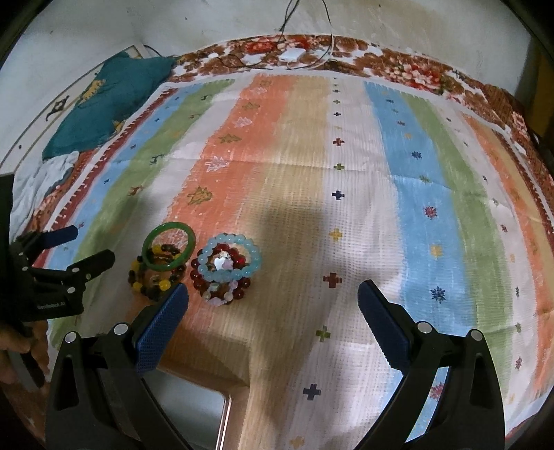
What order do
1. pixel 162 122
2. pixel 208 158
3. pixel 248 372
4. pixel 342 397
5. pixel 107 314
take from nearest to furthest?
1. pixel 342 397
2. pixel 248 372
3. pixel 107 314
4. pixel 208 158
5. pixel 162 122

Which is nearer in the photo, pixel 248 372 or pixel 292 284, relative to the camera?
pixel 248 372

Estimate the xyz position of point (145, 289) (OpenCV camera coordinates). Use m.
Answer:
(-0.156, 0.074, 0.212)

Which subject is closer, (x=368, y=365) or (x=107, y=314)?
(x=368, y=365)

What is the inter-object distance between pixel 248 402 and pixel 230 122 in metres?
0.46

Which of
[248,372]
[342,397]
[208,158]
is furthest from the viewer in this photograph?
[208,158]

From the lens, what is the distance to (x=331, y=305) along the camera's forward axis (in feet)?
0.64

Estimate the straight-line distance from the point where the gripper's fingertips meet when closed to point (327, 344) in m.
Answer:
0.10

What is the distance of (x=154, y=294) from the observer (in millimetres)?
211

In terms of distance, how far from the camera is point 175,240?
254mm

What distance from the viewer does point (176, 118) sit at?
1.448 ft

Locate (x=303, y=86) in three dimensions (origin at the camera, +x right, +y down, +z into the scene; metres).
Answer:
(0.070, -0.364, 0.461)

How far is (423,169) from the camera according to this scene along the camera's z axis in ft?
0.93

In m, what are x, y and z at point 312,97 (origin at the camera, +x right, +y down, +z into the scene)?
(0.085, -0.302, 0.425)

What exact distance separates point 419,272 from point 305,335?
15.0 centimetres

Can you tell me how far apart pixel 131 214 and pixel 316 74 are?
1.948 ft

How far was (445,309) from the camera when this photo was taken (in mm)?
173

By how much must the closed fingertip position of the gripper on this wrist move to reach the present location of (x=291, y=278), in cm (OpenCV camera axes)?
(1.5, 1.7, 8.9)

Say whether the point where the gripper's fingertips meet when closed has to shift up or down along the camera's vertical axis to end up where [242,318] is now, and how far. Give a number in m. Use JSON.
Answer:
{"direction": "down", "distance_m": 0.056}

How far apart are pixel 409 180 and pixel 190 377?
1.163 feet

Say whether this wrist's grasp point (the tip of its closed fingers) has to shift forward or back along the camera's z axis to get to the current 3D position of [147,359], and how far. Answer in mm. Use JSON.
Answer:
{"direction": "back", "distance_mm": 70}

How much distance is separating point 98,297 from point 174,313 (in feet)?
0.79

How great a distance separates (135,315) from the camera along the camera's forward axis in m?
0.20

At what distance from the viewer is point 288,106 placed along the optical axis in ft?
1.34

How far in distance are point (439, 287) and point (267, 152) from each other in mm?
316

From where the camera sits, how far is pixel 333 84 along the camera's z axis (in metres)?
0.46

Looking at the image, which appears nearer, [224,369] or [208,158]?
[224,369]
